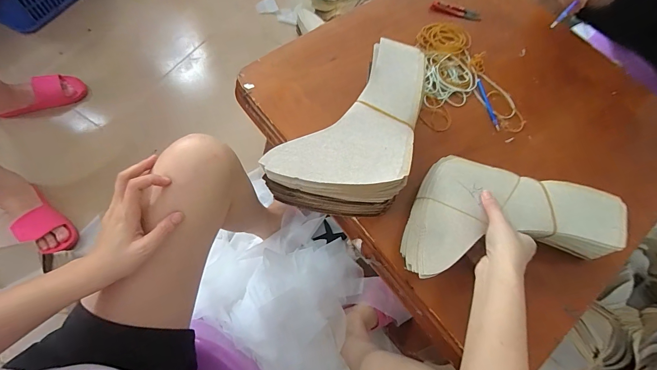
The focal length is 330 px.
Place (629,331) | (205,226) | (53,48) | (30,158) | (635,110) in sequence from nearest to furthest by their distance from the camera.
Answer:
1. (205,226)
2. (635,110)
3. (629,331)
4. (30,158)
5. (53,48)

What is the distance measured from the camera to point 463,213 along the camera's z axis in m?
0.415

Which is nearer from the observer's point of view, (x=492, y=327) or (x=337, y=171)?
(x=492, y=327)

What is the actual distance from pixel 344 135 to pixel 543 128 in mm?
374

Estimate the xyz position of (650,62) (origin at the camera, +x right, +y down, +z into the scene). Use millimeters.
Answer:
(948, -360, 958)

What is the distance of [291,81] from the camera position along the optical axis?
57.0 cm

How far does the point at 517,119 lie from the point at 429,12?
274mm

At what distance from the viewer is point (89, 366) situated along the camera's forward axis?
0.364m

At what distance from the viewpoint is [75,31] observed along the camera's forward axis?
1.126m

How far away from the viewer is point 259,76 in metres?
0.560

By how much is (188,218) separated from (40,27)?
49.43 inches

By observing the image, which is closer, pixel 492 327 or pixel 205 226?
pixel 492 327

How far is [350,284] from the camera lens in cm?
71.7

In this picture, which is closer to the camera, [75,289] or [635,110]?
[75,289]

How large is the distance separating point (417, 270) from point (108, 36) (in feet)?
4.244

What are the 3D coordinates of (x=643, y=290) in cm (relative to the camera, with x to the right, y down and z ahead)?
(75.9, 25.5, 78.7)

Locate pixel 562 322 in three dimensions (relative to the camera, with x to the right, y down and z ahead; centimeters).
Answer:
(30.8, 18.2, 43.0)

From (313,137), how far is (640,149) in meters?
0.570

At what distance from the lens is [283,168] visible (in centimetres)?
40.3

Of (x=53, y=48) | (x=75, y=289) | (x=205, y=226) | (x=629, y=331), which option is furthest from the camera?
(x=53, y=48)

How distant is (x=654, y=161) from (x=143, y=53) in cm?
138.3

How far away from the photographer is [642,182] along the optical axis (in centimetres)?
52.6

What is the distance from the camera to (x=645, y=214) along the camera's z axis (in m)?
0.495
